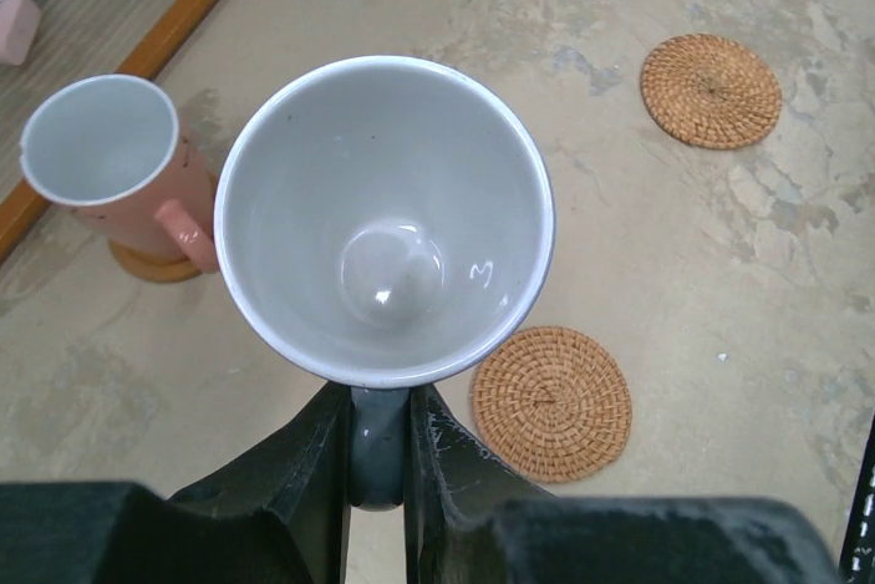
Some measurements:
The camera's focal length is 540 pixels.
Does the width of the woven coaster @ 707,82 exceed 200 mm?
A: Yes
B: No

B

Give me the range from the camera to the woven coaster @ 707,82.
A: 412 mm
B: 960 mm
C: 629 mm

A

